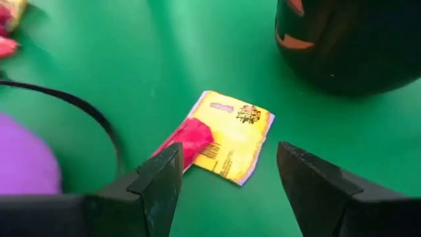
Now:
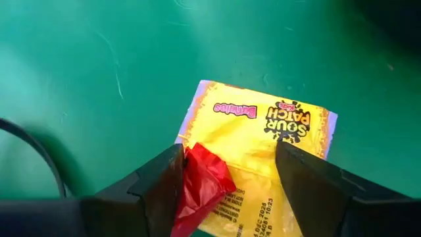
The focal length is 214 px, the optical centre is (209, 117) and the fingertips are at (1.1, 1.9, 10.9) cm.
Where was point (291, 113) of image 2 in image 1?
[251, 110]
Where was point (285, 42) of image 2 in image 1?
[250, 75]
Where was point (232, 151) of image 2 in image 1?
[217, 126]
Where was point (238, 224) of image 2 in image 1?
[215, 161]
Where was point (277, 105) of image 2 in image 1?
[244, 106]
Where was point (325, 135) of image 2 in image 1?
[267, 123]
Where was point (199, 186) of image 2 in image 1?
[194, 139]
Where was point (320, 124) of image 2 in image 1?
[265, 118]
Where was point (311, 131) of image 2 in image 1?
[260, 120]
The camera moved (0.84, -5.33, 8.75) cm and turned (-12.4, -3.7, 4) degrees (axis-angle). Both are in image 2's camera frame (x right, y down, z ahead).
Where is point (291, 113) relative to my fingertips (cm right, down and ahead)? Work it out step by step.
Same point in image 1: (251, 110)
Lens distortion: small
Corrected for the turn = (251, 110) rotated by (12.4, 3.7, -4) degrees = (265, 58)
Disparity in y = 58 − 113 = -55 px
Pixels from centre = 58 − 117 = -59 px
Depth = (focal length × move down − pixels from centre × move ahead) / disparity = (214 × (-5.33) − (-59) × 8.75) / (-55) = (-1140.62 − (-516.25)) / (-55) = -624.37 / (-55) = 11.4 cm
Right of the camera = (x − centre x) × depth / focal length = (291 − 209) × 11.4 / 214 = 4.4 cm
Down from the camera = (y − centre y) × depth / focal length = (113 − 117) × 11.4 / 214 = -0.2 cm
From the fingertips = (right, down, depth) − fingertips = (4.4, -0.2, 11.4) − (1.1, 1.9, 10.9) = (3.3, -2.1, 0.5) cm
Between the fingers? maybe
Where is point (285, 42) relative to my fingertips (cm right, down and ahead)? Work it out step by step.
Same point in image 1: (250, 75)
Lens distortion: small
Corrected for the turn = (250, 75) rotated by (12.4, 3.7, -4) degrees = (263, 19)
Disparity in y = 19 − 42 = -23 px
Pixels from centre = 19 − 117 = -98 px
Depth = (focal length × move down − pixels from centre × move ahead) / disparity = (214 × (-5.33) − (-98) × 8.75) / (-23) = (-1140.62 − (-857.5)) / (-23) = -283.12 / (-23) = 12.3 cm
Right of the camera = (x − centre x) × depth / focal length = (285 − 209) × 12.3 / 214 = 4.4 cm
Down from the camera = (y − centre y) × depth / focal length = (42 − 117) × 12.3 / 214 = -4.3 cm
From the fingertips = (right, down, depth) − fingertips = (4.4, -4.3, 12.3) − (1.1, 1.9, 10.9) = (3.3, -6.2, 1.4) cm
Between the fingers? no
